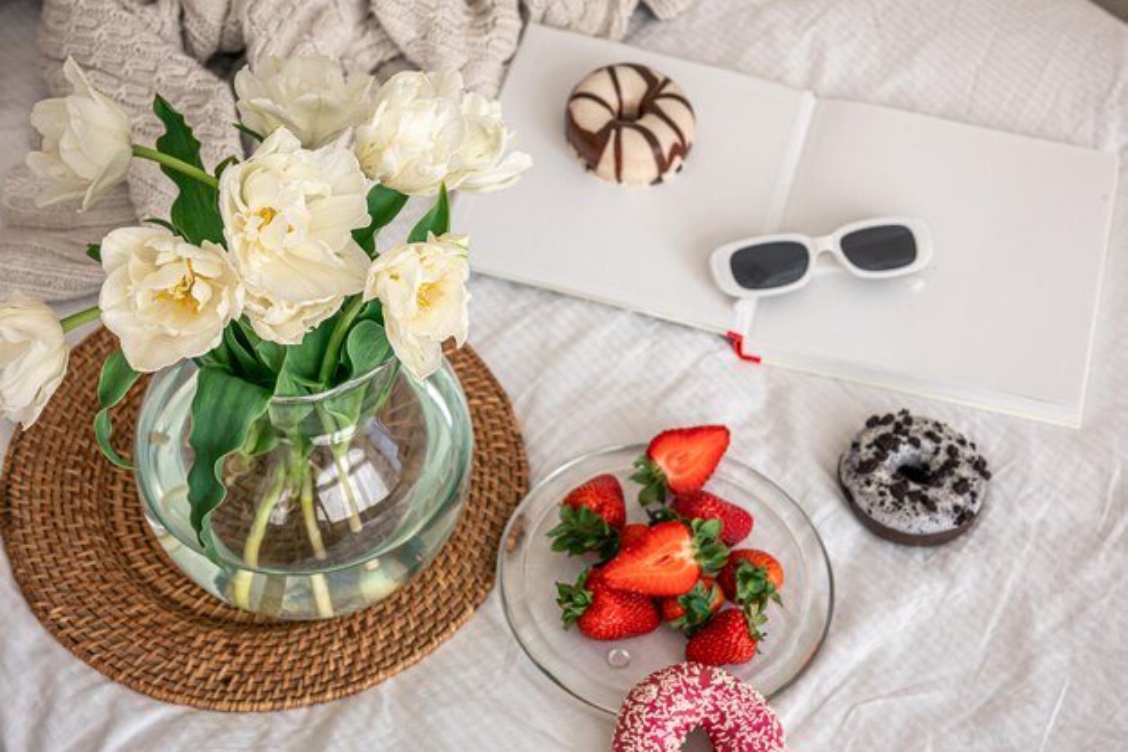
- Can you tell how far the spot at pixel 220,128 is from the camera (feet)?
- 4.6 feet
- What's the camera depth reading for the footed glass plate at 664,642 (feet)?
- 4.0 feet
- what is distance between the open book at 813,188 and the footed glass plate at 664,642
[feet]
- 1.2 feet
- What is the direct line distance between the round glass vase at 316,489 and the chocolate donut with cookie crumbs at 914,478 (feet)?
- 1.2 feet
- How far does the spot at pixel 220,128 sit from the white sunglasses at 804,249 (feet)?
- 1.3 feet
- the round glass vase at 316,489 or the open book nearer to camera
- The round glass vase
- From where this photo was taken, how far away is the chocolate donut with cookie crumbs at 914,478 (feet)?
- 4.2 feet
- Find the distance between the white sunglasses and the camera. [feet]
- 4.5 feet
